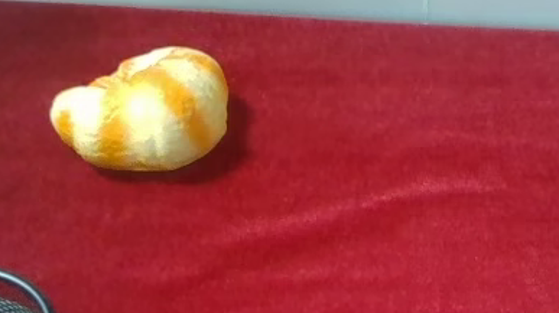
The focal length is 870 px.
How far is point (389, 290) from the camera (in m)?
0.488
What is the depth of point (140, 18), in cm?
66.8
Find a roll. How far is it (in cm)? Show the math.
Position in the image: (145, 108)
Edges: (71, 146), (227, 84)
Apparent size = sqrt((227 - 71)^2 + (146 - 84)^2) = 168 px
Physical size ≈ 10.3 cm
Distance = focal length * physical size / apparent size = 870 * 10.3 / 168 = 53.3 cm
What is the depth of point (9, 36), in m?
0.651
